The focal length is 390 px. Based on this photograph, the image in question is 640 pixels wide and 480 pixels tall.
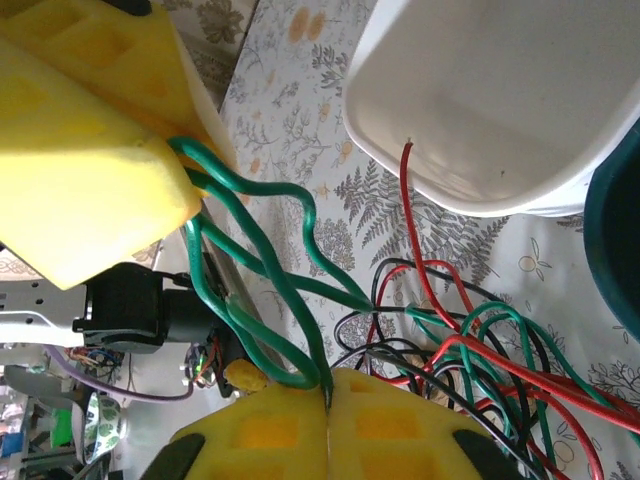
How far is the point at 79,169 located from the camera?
5.7cm

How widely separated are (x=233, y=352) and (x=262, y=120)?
0.887 feet

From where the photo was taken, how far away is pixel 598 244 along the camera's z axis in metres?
0.119

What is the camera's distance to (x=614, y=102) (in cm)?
17.4

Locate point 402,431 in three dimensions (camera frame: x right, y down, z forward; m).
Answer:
(0.015, 0.035, 0.071)

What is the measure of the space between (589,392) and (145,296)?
1.257 ft

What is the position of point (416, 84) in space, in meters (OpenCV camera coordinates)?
(0.061, -0.101, 0.254)

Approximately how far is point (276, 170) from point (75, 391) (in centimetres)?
116.3

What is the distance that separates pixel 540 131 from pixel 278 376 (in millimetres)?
189

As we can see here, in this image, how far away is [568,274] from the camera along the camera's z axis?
7.24 inches

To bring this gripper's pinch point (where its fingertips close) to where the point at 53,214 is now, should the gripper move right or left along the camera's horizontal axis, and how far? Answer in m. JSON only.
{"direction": "left", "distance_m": 0.045}

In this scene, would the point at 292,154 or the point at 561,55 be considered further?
the point at 292,154

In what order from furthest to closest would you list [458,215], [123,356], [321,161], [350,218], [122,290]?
[123,356] > [122,290] > [321,161] > [350,218] > [458,215]

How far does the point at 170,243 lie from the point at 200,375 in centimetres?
30.2

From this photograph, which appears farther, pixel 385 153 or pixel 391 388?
pixel 385 153

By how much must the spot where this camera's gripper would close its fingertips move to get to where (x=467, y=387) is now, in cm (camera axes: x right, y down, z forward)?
(6.7, 3.4, 9.1)

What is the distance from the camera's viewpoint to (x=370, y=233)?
11.59 inches

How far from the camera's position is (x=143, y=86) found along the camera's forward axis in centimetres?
6.6

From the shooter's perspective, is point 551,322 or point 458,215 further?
point 458,215

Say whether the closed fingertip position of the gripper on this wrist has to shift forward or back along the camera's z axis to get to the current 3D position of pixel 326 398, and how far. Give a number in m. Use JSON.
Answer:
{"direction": "back", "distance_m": 0.018}

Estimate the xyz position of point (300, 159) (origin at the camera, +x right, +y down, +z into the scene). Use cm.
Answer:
(-2.2, -7.9, 38.7)

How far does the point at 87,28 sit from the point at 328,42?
0.345 m

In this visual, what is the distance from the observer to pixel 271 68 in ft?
1.535

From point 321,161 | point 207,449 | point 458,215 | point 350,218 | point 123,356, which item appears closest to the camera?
point 207,449

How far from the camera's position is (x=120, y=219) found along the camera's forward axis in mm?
64

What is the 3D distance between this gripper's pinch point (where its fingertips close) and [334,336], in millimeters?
220

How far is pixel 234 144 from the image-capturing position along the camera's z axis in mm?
523
